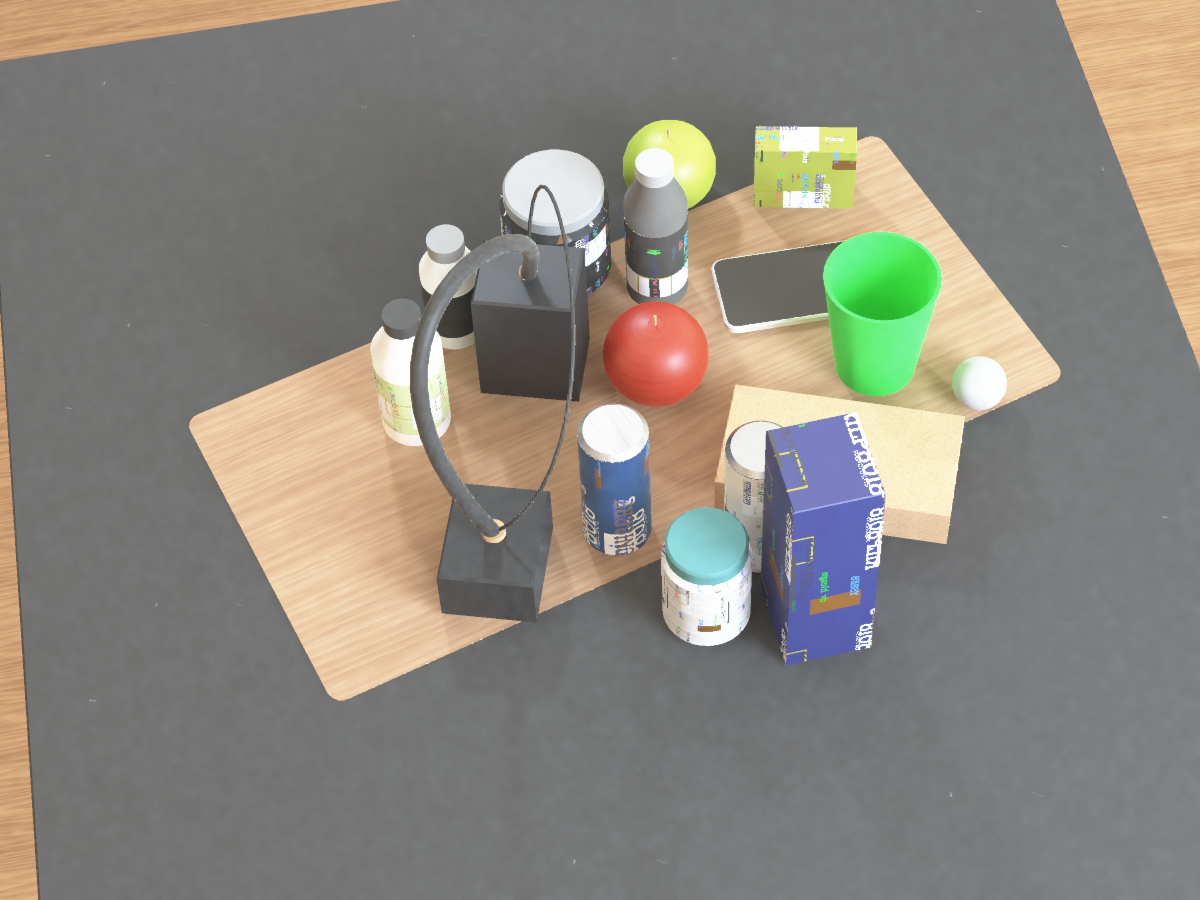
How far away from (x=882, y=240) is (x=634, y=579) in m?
0.332

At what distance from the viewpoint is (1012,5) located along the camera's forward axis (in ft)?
7.860

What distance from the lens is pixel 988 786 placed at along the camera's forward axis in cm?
194.4

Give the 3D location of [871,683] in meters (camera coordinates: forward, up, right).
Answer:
(1.997, -0.174, 0.202)

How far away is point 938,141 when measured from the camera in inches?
90.75

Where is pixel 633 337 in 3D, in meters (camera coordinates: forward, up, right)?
(2.097, 0.088, 0.026)

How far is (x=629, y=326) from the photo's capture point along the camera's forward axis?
2104 millimetres

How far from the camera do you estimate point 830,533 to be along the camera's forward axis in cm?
187.3

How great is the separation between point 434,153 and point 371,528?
391 mm

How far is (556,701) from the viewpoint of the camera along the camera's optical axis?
78.61 inches

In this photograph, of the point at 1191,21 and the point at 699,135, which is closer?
the point at 699,135

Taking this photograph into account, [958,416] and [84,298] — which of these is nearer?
[958,416]

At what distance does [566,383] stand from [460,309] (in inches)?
4.14

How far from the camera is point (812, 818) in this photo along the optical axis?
193.4 cm

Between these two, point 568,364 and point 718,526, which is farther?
point 568,364

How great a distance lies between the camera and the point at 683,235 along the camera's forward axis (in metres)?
2.150

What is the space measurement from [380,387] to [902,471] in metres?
0.410
